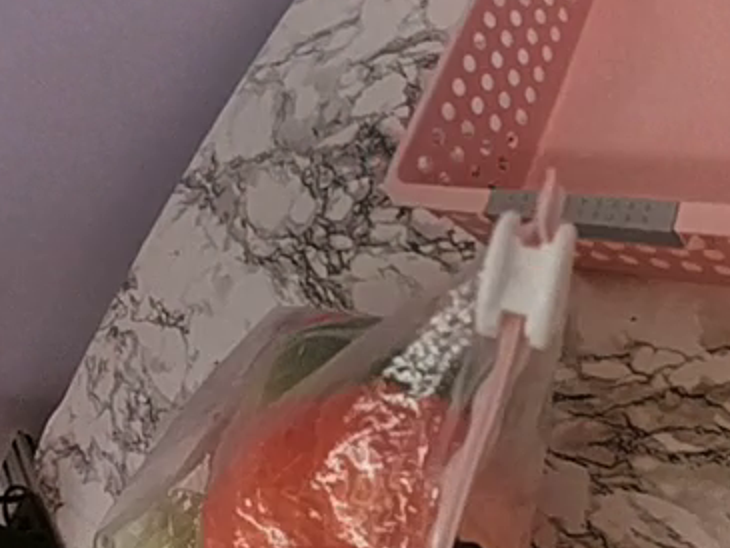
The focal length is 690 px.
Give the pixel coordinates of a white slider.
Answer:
(523, 279)

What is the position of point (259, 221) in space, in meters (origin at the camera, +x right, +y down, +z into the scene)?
(-0.085, -0.042, 0.548)

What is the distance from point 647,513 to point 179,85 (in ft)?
2.255

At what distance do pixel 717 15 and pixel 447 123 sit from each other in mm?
163

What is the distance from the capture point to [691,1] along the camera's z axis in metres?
0.335

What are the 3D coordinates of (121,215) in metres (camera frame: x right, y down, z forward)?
(-0.280, -0.065, 0.756)

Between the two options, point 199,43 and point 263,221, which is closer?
point 263,221

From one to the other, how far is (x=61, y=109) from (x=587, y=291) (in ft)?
1.999

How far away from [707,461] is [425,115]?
0.646 ft

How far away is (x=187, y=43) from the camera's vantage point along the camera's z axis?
75.6 centimetres

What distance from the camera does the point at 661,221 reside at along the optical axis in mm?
204

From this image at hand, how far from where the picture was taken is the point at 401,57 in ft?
1.696

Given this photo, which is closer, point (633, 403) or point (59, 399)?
point (633, 403)

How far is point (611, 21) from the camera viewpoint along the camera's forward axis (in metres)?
0.371

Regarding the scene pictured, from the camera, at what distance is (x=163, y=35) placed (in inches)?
29.01

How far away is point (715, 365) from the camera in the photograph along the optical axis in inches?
9.90

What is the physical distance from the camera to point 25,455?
2.277 feet

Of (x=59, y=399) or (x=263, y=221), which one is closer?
(x=263, y=221)
